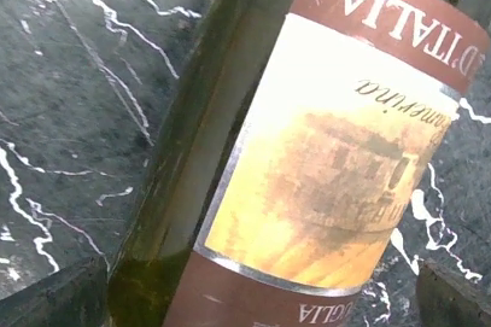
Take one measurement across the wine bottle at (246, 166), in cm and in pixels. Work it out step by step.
Physical span ~ 6.5 cm
Endpoints: (161, 128), (389, 232)
Span in pixels = sqrt((389 - 161)**2 + (232 - 128)**2) = 251 px
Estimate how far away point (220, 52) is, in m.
0.12
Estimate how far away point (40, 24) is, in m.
0.16
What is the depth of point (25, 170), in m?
0.18
